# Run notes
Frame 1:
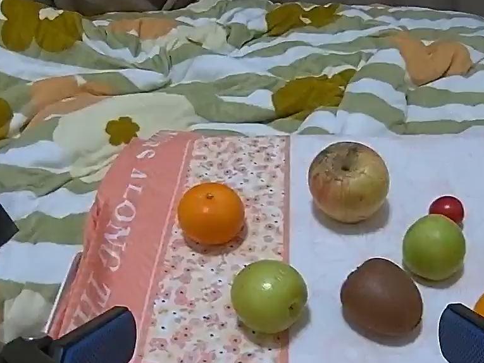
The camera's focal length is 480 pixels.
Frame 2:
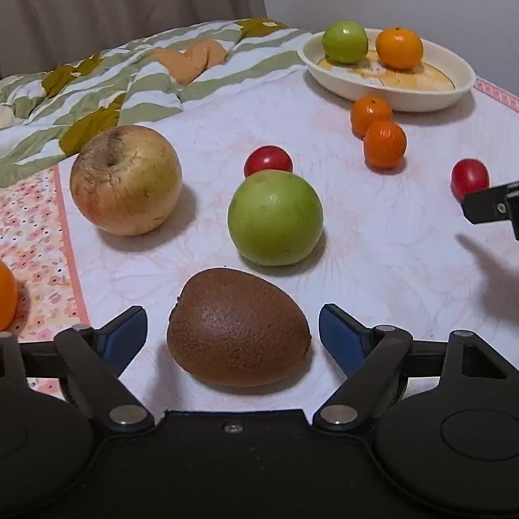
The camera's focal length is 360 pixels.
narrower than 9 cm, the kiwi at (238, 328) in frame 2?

Yep

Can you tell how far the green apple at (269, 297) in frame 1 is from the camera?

32.4 cm.

